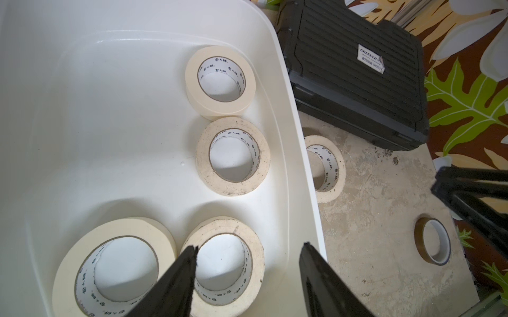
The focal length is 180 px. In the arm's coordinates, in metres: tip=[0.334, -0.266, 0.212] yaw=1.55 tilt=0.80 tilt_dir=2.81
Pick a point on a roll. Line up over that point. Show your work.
Roll: at (255, 263)
Where the gripper would land: (216, 229)
Offset right in the picture ≈ 0.056 m
Offset up in the picture ≈ -0.044 m
Picture right, in the arm's axes = (cos(yaw), sin(yaw)) = (cos(1.55), sin(1.55)) = (0.021, 1.000)
Picture up, in the arm's axes = (-sin(yaw), cos(yaw)) = (-1.000, 0.021)
Move = offset right · picture right + offset up · picture up = 0.056 · (0.021, 1.000) + (-0.044) · (-1.000, 0.021) = (0.045, 0.055) m
New position = tip + move = (0.334, -0.266) + (0.045, 0.055) = (0.379, -0.211) m
Length of the move = √(0.045² + 0.055²) = 0.071 m
Lined up already (within 0.02 m)? 0.071 ≥ 0.02, so no
